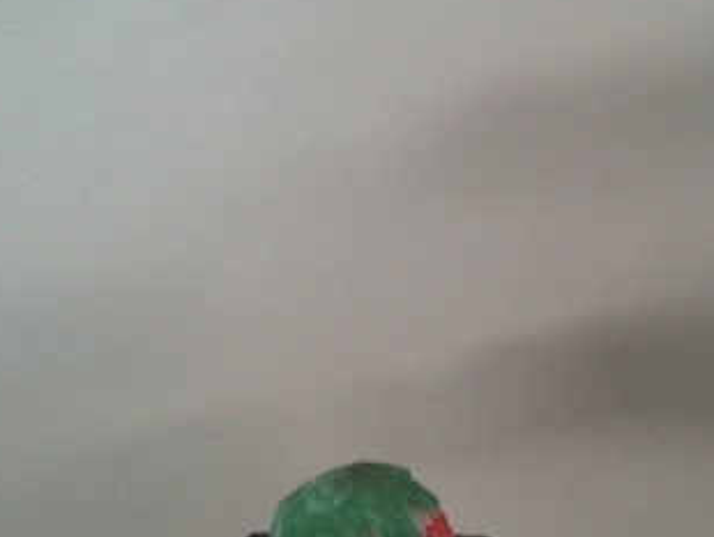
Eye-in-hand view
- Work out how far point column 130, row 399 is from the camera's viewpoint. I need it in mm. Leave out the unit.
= 283
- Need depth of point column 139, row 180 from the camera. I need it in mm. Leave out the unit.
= 264
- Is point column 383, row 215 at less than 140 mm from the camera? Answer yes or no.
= No
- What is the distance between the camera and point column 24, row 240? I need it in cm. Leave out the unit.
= 27.5
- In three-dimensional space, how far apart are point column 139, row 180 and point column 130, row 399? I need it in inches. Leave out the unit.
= 2.7
